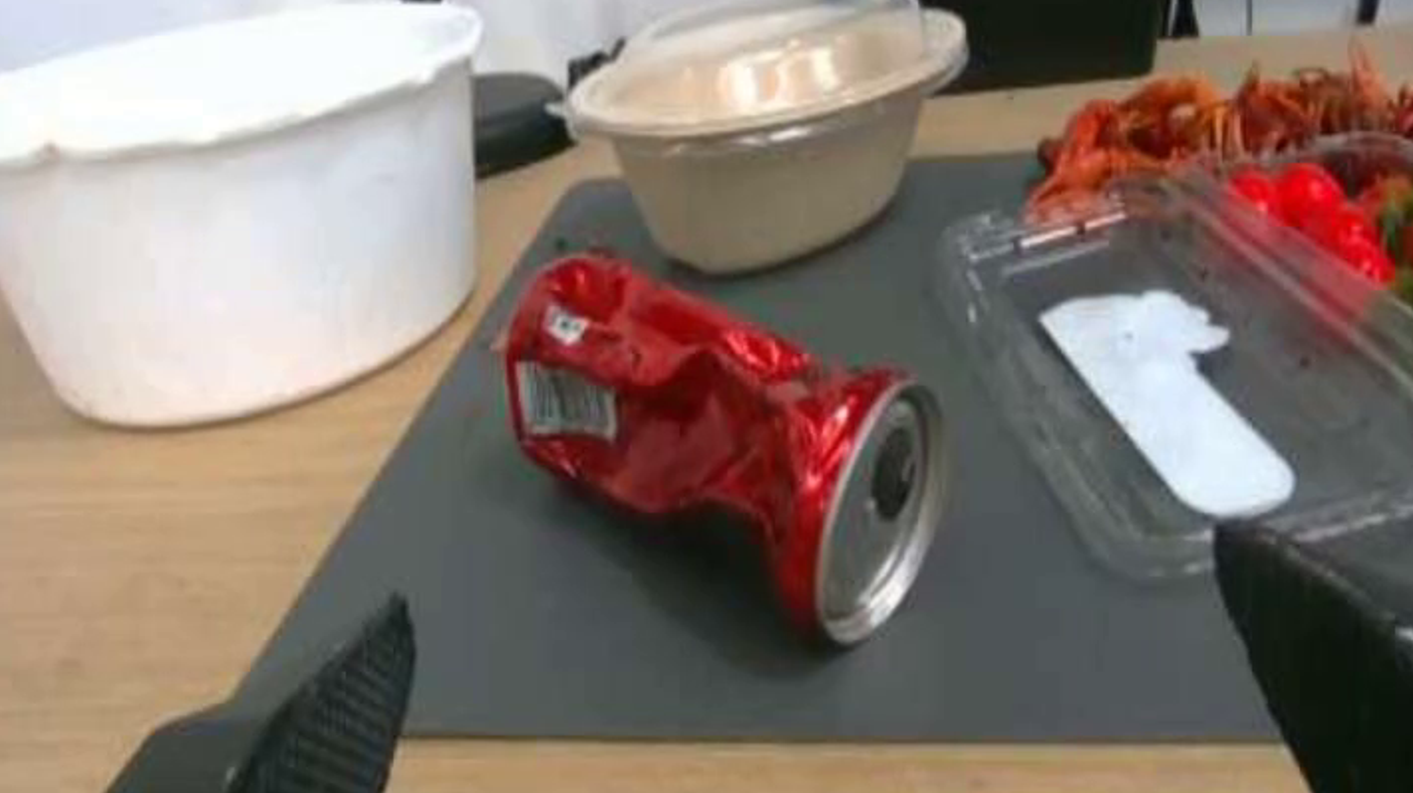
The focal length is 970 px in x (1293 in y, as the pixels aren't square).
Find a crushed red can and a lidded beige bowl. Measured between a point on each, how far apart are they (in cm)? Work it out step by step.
Crushed red can: pixel (708, 428), depth ≈ 25.3 cm
Lidded beige bowl: pixel (768, 150), depth ≈ 39.2 cm
Difference in the image plane ≈ 9.5 cm
Depth difference = 39.2 − 25.3 = 13.9 cm
Distance = √(difference in the image plane² + depth difference²) = √(9.5² + 13.9²) = 16.8 cm
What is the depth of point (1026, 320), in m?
0.369
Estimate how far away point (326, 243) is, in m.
0.364
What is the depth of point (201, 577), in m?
0.303
